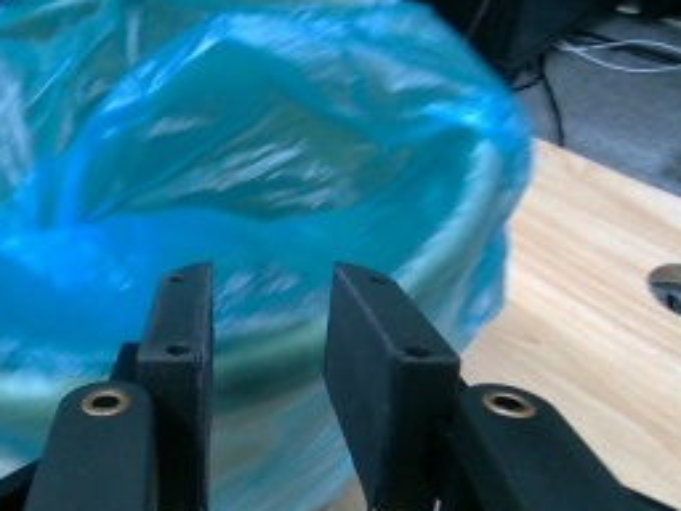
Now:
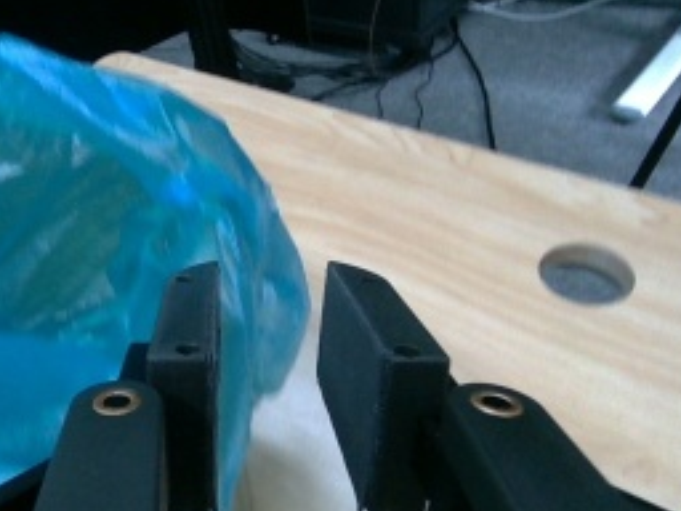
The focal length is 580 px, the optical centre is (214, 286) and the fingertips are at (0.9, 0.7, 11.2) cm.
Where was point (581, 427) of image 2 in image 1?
[677, 428]
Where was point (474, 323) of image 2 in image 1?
[579, 316]
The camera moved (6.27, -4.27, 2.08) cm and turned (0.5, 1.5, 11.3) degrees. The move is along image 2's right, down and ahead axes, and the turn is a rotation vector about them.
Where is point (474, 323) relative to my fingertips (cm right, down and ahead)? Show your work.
Match in image 1: (579, 316)
Lens distortion: small
Without the rotation = (579, 316) rotated by (-0.5, -1.5, -11.3) degrees = (558, 251)
Parallax in x = 558 - 474 = 84 px
Pixels from centre = 558 - 214 = 344 px
Depth = (focal length × move right - pixels from centre × move ahead) / parallax = (580 × 6.27 - 344 × 2.08) / 84 = (3636.6 - 715.52) / 84 = 2921.08 / 84 = 34.8 cm
Right of the camera = (x - centre x) × depth / focal length = (474 - 214) × 34.8 / 580 = 15.6 cm
Down from the camera = (y - centre y) × depth / focal length = (323 - 286) × 34.8 / 580 = 2.2 cm
From the fingertips = (right, down, depth) - fingertips = (15.6, 2.2, 34.8) - (0.9, 0.7, 11.2) = (14.7, 1.5, 23.6) cm
If I closed now, would that point be between the fingertips? no
